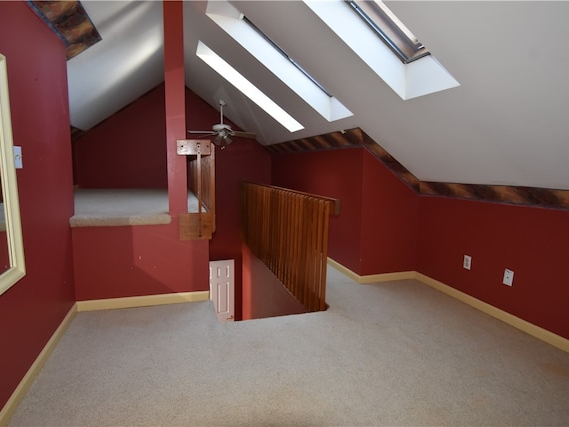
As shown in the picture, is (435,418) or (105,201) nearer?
(435,418)

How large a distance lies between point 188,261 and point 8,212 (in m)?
1.49

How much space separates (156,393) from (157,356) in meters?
0.38

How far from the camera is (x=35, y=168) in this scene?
2048 mm

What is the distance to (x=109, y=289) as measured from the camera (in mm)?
2858

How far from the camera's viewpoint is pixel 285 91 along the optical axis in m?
3.70

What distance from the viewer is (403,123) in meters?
2.80

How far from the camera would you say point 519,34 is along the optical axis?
1544mm

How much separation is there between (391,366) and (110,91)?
4.62 metres

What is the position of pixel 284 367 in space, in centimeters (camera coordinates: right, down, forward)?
(0, 92, 206)

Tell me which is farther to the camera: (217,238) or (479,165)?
(217,238)

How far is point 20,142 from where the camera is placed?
1.86 metres

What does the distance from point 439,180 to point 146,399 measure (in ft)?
9.73

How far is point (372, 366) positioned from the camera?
2112 millimetres

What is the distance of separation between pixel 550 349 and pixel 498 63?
6.41 ft

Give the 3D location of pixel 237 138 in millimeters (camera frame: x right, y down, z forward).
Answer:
(-855, -1360, 6265)

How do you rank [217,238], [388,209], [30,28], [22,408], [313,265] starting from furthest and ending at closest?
1. [217,238]
2. [388,209]
3. [313,265]
4. [30,28]
5. [22,408]

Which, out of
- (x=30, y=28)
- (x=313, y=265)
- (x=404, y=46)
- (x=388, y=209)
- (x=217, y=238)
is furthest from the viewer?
(x=217, y=238)

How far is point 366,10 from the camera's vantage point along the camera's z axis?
89.9 inches

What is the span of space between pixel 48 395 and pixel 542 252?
10.7ft

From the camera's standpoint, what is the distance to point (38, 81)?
2.13 metres

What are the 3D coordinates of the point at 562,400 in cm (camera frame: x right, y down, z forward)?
(147, 99, 185)
